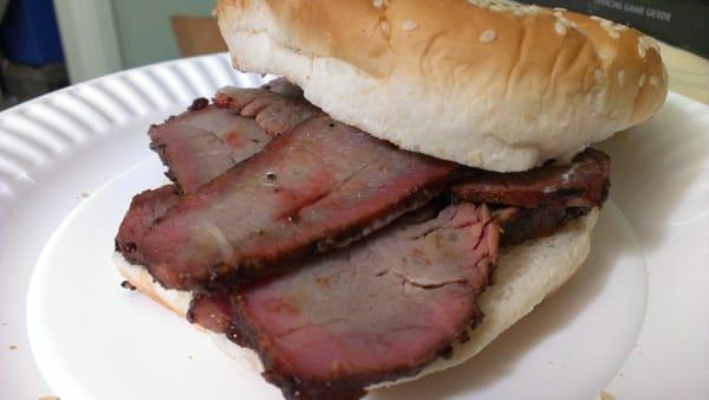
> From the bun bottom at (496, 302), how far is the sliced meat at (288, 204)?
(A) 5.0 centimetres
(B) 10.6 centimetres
A
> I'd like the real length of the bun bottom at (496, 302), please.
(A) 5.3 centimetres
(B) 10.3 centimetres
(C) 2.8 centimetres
B
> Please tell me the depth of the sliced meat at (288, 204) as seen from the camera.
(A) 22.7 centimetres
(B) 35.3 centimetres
A
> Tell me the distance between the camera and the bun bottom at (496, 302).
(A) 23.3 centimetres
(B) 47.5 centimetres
A
